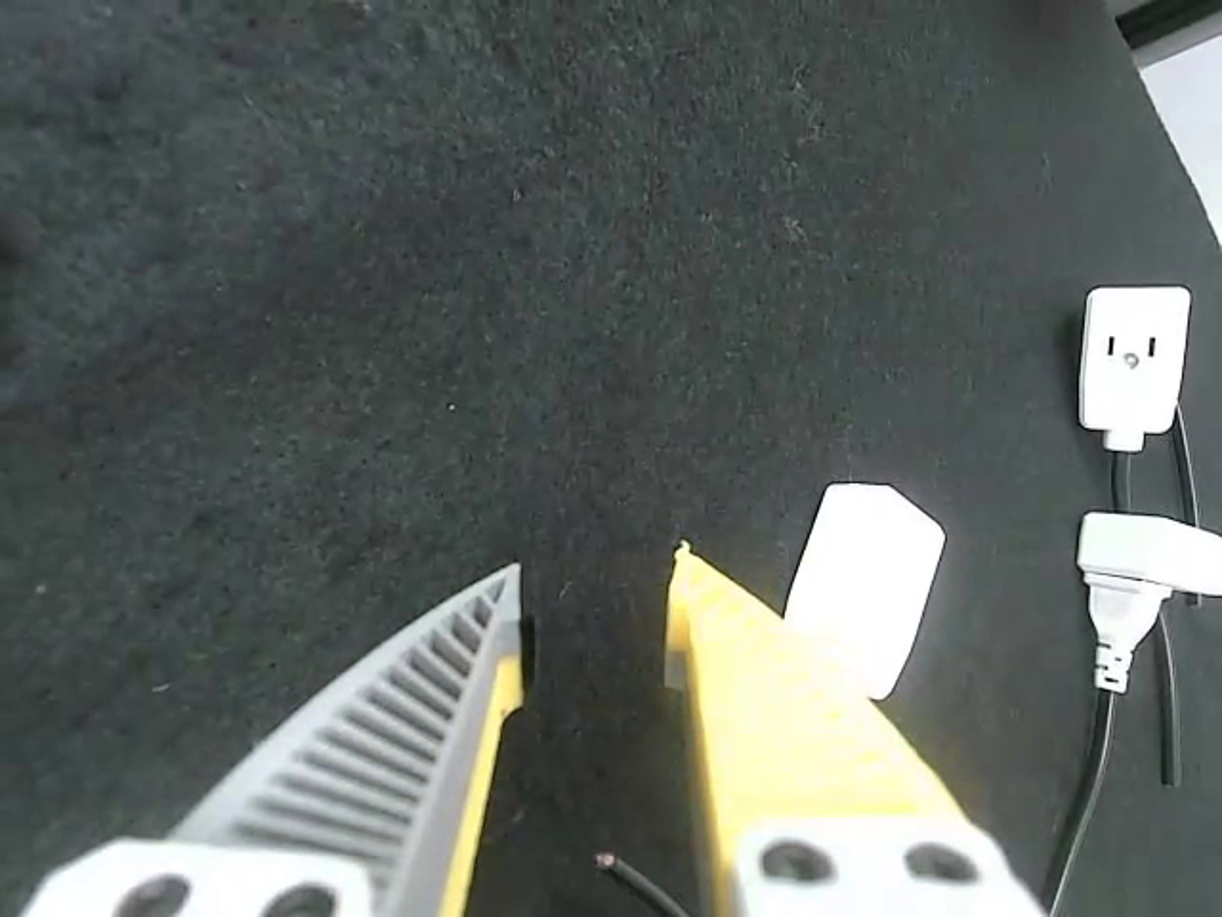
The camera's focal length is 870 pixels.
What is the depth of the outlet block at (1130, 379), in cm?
29.5
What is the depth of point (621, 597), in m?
0.195
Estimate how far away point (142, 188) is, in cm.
15.1
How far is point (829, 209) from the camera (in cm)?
24.5
